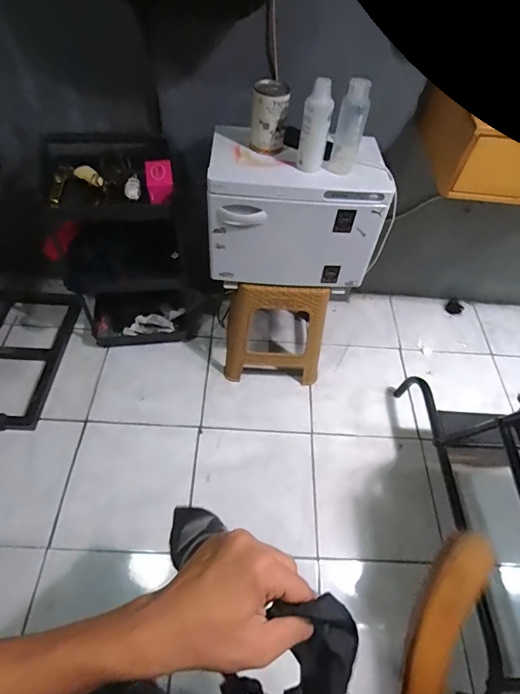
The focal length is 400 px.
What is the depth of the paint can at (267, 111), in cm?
99.5
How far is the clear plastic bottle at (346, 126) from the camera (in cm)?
93.4
